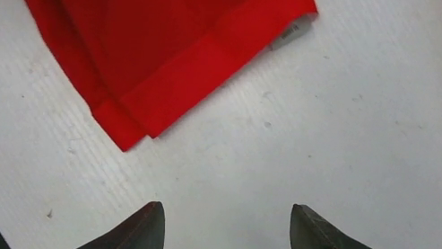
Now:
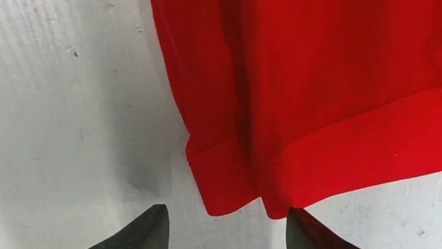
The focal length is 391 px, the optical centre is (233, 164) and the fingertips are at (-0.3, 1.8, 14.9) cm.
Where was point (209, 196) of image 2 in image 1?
[116, 138]
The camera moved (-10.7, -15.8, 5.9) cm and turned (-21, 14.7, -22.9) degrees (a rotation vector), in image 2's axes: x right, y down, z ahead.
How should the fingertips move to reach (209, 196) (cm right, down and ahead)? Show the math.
Match in image 1: (116, 138)
Lens distortion: small
Corrected for the turn = (116, 138) rotated by (21, -14.7, 22.9) degrees = (31, -109)
Disparity in y = -109 − 196 = -305 px
Pixels from centre = -109 − 164 = -273 px
Depth = (focal length × move down − pixels from centre × move ahead) ÷ disparity = (391 × (-15.8) − (-273) × 5.9) ÷ (-305) = (-6177.8 − (-1610.7)) ÷ (-305) = -4567.1 ÷ (-305) = 15.0 cm
Right of the camera = (x − centre x) × depth ÷ focal length = (209 − 233) × 15.0 ÷ 391 = -0.9 cm
Down from the camera = (y − centre y) × depth ÷ focal length = (196 − 164) × 15.0 ÷ 391 = 1.2 cm
Offset = (right, down, depth) − fingertips = (-0.9, 1.2, 15.0) − (-0.3, 1.8, 14.9) = (-0.6, -0.6, 0.1) cm
Between the fingers? maybe
